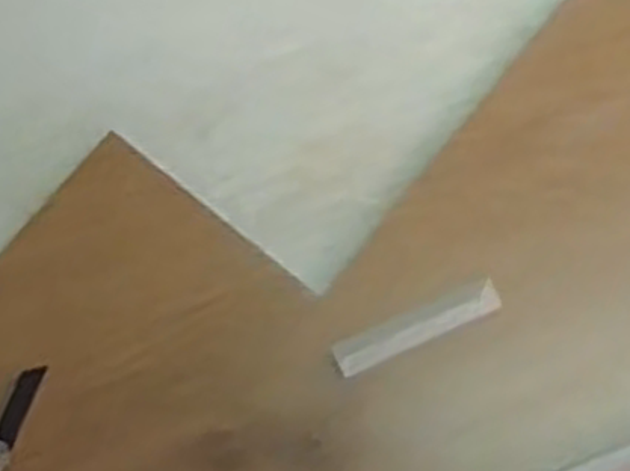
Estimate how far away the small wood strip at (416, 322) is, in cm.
62.0
